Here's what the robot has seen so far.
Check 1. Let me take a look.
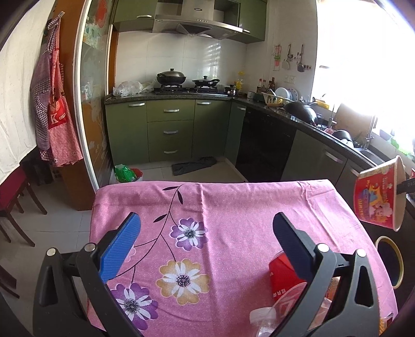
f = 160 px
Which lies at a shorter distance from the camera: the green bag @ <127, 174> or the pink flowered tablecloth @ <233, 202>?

The pink flowered tablecloth, I think.

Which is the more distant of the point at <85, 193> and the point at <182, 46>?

The point at <182, 46>, by depth.

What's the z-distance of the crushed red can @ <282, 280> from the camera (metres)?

Around 0.15 m.

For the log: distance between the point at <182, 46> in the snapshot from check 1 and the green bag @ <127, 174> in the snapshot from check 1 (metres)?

Somewhere around 1.60 m.

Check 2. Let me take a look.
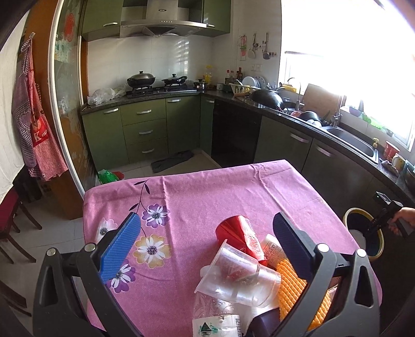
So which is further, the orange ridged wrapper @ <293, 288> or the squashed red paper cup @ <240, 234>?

That would be the squashed red paper cup.

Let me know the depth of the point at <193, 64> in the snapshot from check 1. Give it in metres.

1.66 m.

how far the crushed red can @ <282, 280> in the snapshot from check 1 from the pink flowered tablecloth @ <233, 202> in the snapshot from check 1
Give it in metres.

Roughly 0.18 m in a straight line.

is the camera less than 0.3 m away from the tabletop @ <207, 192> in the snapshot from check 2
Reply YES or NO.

NO.

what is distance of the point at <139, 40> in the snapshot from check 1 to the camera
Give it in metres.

It's 1.27 m away.

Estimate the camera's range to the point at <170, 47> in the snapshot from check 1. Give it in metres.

That's 1.45 m.

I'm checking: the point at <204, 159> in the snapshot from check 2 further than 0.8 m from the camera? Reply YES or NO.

YES.

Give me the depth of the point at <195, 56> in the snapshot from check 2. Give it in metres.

I'd say 1.77 m.

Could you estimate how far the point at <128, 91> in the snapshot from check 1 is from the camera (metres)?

It's roughly 1.33 m from the lens.

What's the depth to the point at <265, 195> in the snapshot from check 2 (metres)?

It's roughly 0.39 m from the lens.

